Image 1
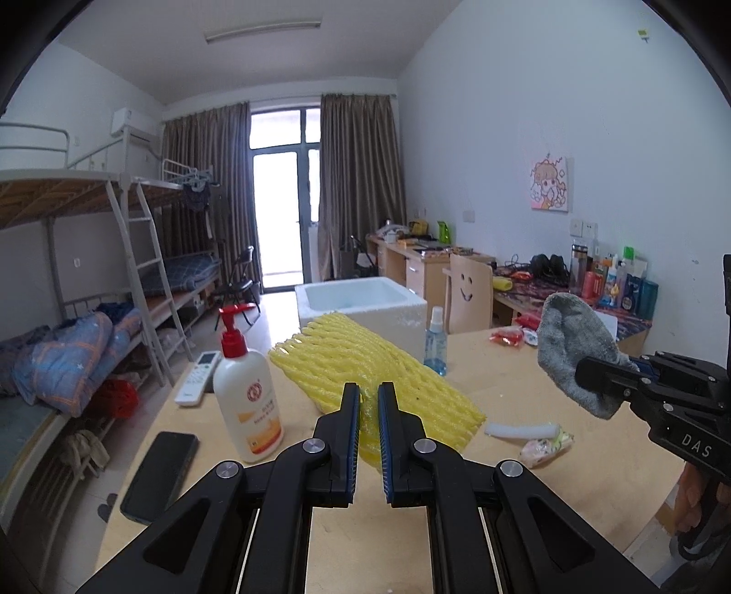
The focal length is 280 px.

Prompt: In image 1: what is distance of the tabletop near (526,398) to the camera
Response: Approx. 0.41 m

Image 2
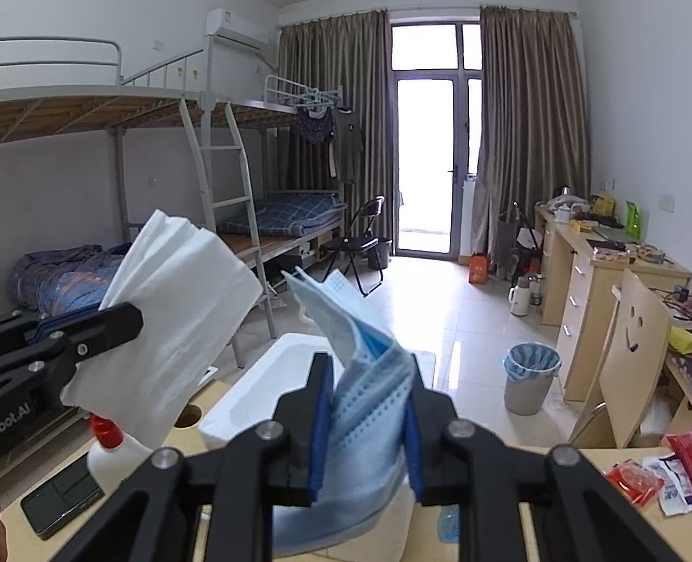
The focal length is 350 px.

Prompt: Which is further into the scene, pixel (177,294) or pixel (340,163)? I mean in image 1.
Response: Pixel (340,163)

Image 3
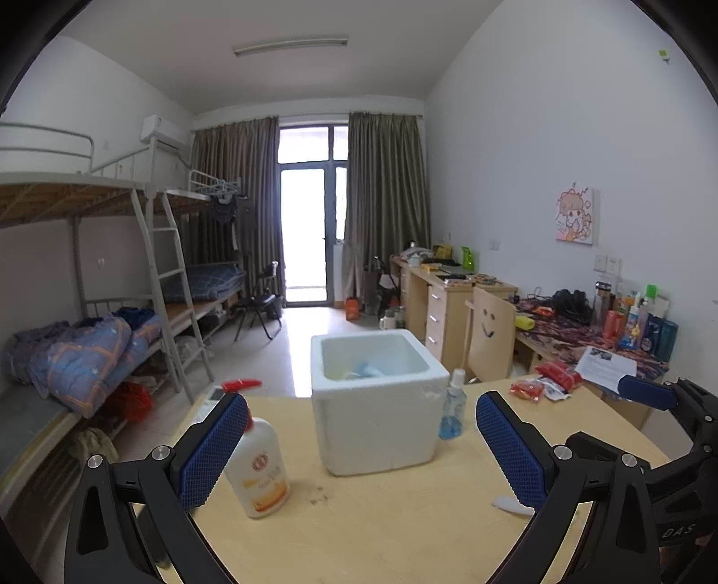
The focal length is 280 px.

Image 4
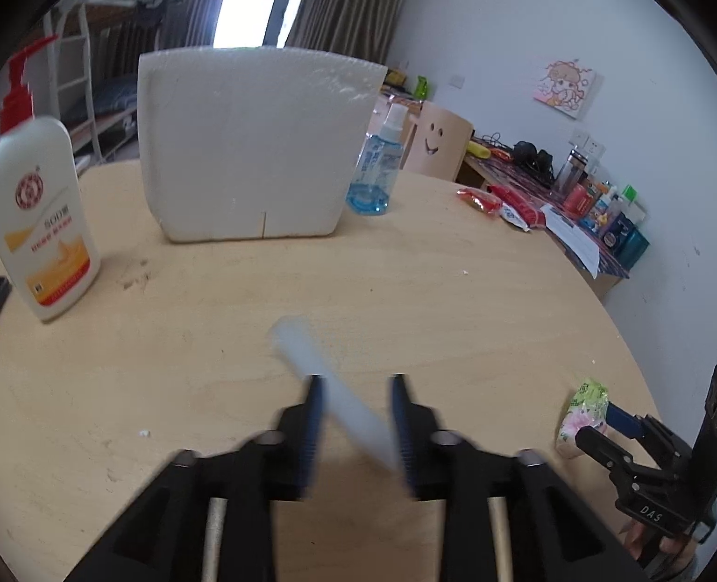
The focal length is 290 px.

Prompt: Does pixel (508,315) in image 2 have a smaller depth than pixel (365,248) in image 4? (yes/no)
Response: No

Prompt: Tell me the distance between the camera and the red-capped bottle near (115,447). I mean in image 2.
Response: Approx. 0.23 m

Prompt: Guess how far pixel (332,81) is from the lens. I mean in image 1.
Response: Approx. 2.78 m

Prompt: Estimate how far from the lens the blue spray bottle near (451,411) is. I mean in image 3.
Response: Approx. 0.41 m

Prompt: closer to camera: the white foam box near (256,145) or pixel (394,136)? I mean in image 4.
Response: The white foam box near (256,145)

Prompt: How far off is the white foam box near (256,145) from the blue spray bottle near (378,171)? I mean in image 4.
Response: Approx. 0.14 m

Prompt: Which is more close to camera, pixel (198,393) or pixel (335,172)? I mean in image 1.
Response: Pixel (198,393)

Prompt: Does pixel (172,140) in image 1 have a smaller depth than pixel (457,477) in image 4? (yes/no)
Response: No

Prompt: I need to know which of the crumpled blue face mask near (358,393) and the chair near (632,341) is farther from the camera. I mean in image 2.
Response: The chair

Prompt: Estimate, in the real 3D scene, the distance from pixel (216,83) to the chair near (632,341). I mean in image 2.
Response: Approx. 3.54 m

